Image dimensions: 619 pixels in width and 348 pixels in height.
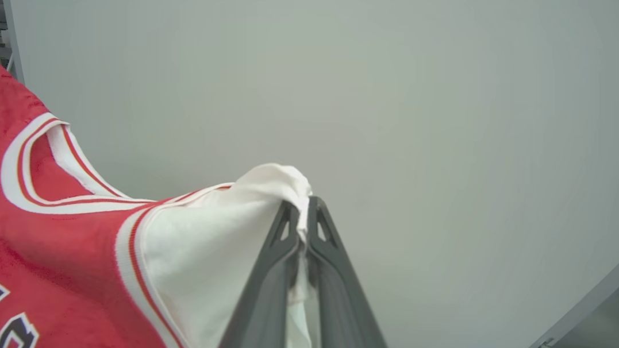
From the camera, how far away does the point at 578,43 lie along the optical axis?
1.010 feet

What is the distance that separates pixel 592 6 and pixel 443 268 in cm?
38.6

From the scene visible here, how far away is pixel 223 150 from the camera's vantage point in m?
0.506

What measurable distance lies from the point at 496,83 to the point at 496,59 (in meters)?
0.027

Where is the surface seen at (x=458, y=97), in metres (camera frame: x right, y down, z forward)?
(0.185, -0.095, 0.363)

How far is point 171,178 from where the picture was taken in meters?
0.570

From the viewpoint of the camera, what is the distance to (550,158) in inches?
14.19

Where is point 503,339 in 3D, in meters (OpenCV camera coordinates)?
(0.342, 0.292, 0.502)

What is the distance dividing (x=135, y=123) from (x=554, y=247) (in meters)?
0.735

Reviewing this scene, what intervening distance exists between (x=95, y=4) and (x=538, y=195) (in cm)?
75.0

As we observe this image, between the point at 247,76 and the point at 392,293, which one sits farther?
the point at 392,293

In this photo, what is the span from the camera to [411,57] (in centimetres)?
35.8

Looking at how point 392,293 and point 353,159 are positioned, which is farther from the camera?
point 392,293

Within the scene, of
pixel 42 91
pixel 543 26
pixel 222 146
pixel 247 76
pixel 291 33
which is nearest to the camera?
pixel 543 26

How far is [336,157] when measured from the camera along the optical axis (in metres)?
0.447

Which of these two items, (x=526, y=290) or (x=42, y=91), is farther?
(x=42, y=91)

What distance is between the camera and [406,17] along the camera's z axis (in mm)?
342

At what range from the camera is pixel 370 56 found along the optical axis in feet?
1.216

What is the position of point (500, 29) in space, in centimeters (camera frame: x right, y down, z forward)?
(21.2, -16.2, 32.2)

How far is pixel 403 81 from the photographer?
0.372m

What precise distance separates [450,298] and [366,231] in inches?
7.50

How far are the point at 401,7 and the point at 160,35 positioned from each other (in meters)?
0.372

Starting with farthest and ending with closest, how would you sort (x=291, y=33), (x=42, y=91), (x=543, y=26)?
1. (x=42, y=91)
2. (x=291, y=33)
3. (x=543, y=26)
